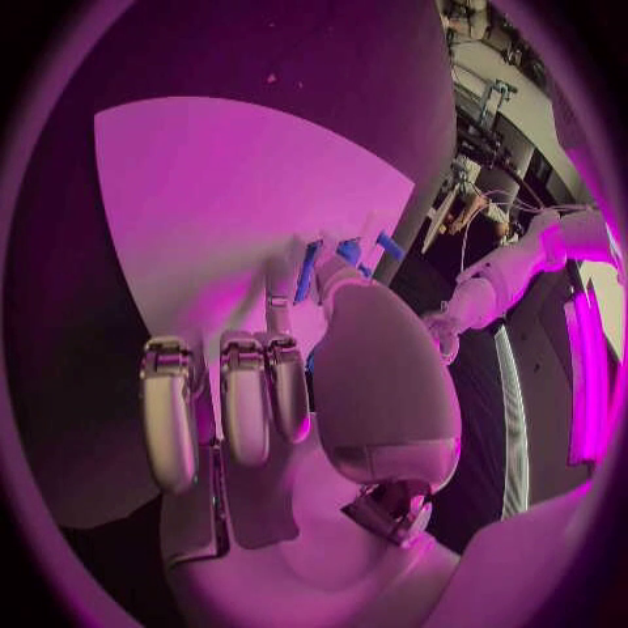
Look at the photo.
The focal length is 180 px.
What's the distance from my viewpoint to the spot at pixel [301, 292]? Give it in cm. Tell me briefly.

In camera coordinates, the spot at pixel [301, 292] has a depth of 15.3cm.

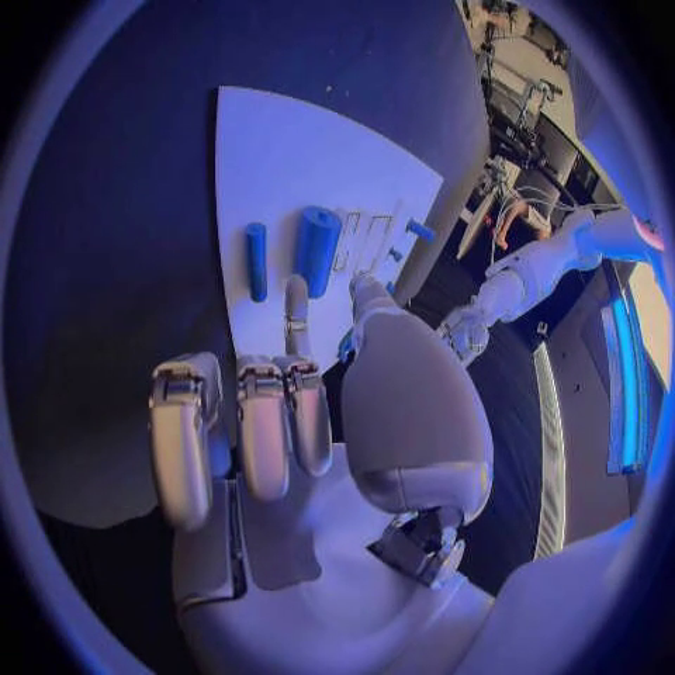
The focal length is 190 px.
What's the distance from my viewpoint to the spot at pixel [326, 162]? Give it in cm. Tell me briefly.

In camera coordinates, the spot at pixel [326, 162] has a depth of 12.0cm.

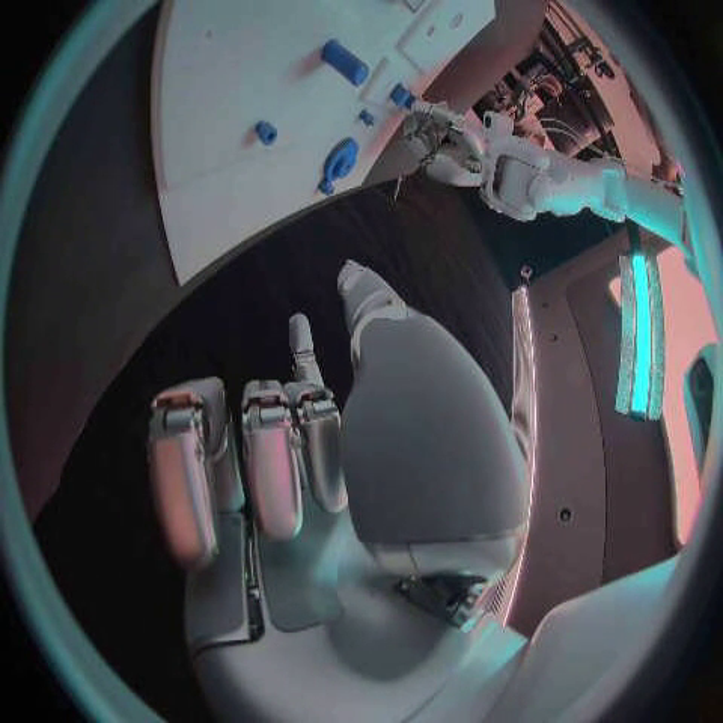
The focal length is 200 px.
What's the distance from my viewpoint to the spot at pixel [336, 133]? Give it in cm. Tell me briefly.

In camera coordinates, the spot at pixel [336, 133] has a depth of 19.0cm.

